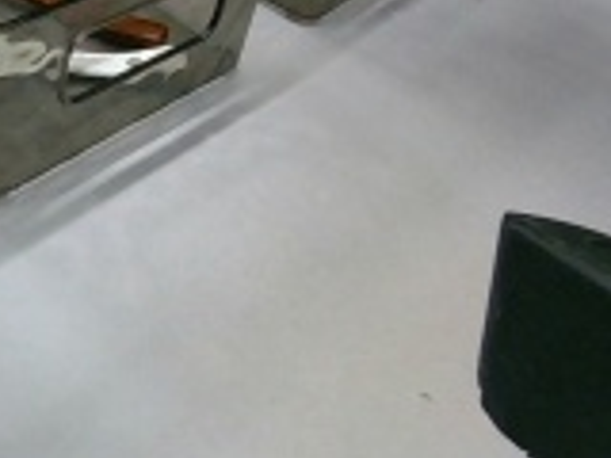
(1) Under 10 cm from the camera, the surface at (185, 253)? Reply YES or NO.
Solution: NO
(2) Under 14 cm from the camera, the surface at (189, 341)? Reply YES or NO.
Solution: NO
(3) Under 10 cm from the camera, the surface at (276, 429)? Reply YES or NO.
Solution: NO
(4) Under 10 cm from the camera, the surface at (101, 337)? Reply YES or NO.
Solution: NO
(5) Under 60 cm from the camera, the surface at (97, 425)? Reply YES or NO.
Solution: YES
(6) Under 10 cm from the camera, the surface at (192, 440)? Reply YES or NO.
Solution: NO
